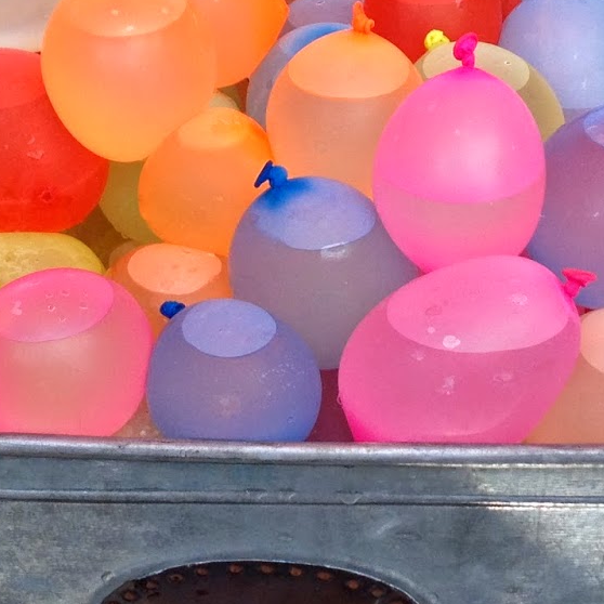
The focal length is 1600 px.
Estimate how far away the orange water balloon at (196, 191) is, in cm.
71.6
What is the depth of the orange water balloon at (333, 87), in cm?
71.3
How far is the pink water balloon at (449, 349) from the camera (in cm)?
60.7
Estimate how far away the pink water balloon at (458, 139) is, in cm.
65.7
